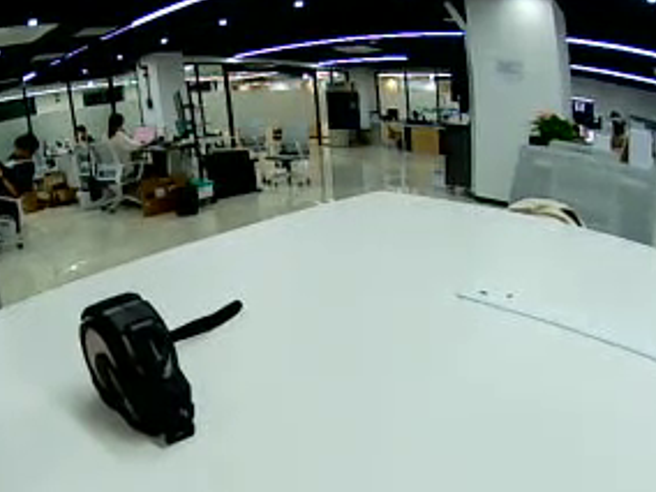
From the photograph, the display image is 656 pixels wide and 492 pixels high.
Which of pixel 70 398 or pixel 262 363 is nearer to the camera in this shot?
pixel 70 398

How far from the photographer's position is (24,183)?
173.41 inches

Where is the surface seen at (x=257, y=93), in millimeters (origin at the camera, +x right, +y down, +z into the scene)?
(-735, -1840, 5677)

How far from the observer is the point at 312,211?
1.009 metres

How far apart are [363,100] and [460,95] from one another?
131.2 centimetres

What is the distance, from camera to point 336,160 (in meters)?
5.642

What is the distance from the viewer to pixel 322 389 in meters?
0.360

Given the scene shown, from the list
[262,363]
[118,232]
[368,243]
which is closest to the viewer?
[262,363]

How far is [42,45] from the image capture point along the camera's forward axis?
15.815 feet

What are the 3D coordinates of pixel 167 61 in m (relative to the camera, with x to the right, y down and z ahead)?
(-1.760, -2.328, 5.491)

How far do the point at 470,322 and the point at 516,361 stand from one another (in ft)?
0.271

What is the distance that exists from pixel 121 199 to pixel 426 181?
3247 mm

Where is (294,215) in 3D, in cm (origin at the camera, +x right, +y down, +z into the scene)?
(-6.4, -5.9, 96.7)

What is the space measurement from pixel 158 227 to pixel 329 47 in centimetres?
348.2

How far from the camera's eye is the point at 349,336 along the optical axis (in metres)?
0.449

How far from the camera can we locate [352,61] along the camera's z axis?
6098 millimetres

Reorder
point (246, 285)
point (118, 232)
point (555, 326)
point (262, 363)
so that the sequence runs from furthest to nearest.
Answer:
point (118, 232) → point (246, 285) → point (555, 326) → point (262, 363)

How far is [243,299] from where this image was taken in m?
0.539

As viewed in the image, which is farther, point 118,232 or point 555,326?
point 118,232

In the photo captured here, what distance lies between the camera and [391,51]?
6042 mm

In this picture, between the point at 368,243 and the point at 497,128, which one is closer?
the point at 368,243

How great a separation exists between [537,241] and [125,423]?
0.743 m

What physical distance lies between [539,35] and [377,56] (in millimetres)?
2283
